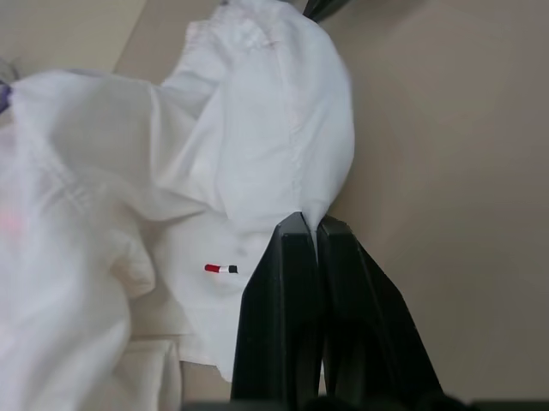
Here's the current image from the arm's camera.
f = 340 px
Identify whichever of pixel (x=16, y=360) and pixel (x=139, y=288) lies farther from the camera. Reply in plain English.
Of pixel (x=16, y=360) and pixel (x=139, y=288), the more distant from the viewpoint is pixel (x=139, y=288).
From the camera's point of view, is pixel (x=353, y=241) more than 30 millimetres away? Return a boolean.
true
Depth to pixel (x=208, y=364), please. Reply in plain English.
The image puts pixel (x=208, y=364) at a depth of 184 millimetres.
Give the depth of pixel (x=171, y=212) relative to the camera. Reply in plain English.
Along the camera's viewing axis, pixel (x=171, y=212) is 205 millimetres out.
